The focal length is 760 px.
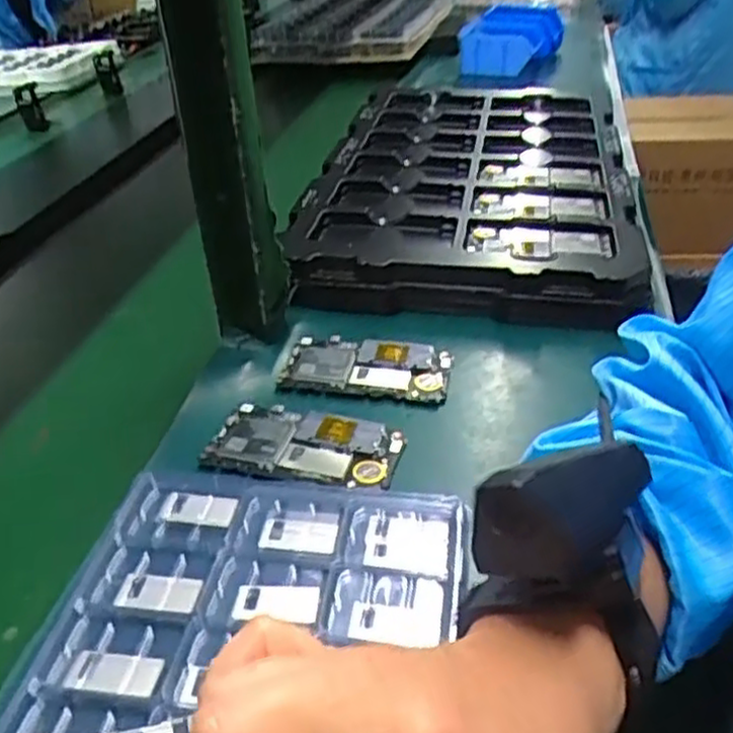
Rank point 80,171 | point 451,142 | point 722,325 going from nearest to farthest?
point 722,325, point 451,142, point 80,171

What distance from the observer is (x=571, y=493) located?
9.04 inches

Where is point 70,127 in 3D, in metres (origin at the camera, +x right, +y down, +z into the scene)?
(-0.472, -0.382, 1.209)

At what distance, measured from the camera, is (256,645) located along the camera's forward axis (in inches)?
8.31

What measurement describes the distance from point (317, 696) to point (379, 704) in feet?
0.049

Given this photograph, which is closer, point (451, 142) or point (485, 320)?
point (485, 320)

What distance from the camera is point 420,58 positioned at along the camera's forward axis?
1313mm

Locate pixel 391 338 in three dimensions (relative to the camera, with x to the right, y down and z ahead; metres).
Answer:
(0.020, -0.022, 0.609)

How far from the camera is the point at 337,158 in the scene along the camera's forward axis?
2.801ft

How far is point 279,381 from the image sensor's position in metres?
0.568

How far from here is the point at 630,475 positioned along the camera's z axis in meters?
0.253

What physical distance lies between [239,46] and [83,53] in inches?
40.65

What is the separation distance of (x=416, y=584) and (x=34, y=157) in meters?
0.979

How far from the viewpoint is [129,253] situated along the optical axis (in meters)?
0.938

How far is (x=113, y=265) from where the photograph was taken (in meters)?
0.927

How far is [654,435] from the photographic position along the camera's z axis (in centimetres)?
29.2

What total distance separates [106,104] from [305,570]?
119.0 centimetres

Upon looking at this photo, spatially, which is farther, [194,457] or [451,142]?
[451,142]

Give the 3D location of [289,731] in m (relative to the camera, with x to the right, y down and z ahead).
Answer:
(-0.018, 0.084, 0.175)

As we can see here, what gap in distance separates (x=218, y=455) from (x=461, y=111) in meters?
0.692

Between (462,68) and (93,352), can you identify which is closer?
(93,352)

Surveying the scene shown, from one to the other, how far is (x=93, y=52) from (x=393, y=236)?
968mm

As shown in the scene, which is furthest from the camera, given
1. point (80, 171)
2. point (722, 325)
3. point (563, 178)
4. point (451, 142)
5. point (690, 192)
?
point (690, 192)
